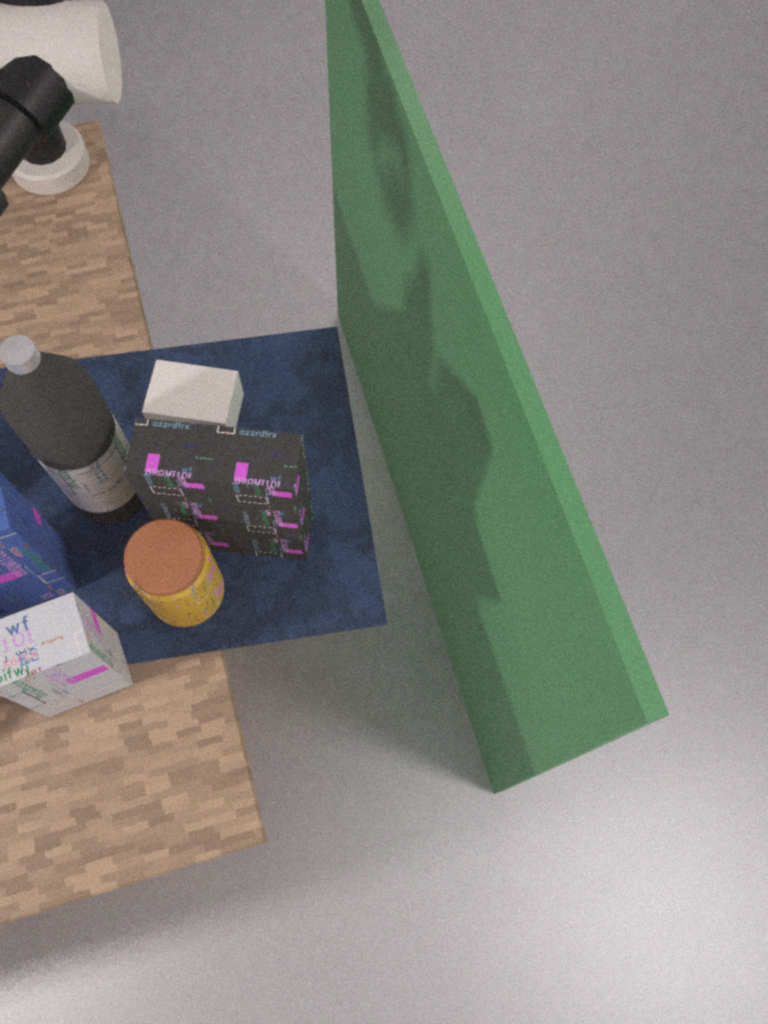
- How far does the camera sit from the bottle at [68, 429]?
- 81.6 centimeters
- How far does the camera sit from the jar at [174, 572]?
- 87.4 centimeters
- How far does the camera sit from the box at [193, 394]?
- 102.9 centimeters
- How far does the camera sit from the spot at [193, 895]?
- 146.8 centimeters
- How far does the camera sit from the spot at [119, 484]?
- 95.6 centimeters
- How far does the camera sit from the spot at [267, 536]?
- 95.3 centimeters
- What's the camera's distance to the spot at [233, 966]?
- 143.1 centimeters
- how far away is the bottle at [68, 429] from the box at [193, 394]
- 23.3 centimeters
